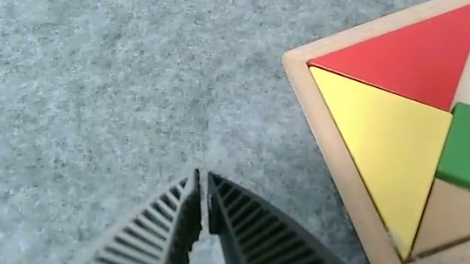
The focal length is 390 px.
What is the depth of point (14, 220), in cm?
19.9
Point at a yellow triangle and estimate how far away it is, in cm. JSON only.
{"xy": [392, 134], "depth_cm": 17.8}
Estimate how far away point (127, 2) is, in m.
0.24
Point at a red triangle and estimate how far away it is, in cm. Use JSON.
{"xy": [416, 62], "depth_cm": 19.1}
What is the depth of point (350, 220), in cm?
17.4
